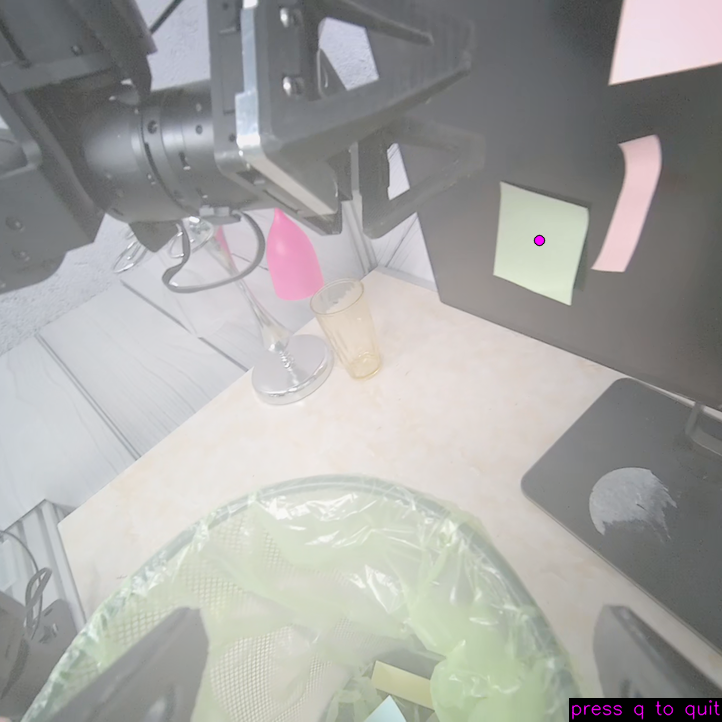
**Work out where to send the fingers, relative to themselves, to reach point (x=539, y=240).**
Right 101 mm, up 36 mm, forward 258 mm.

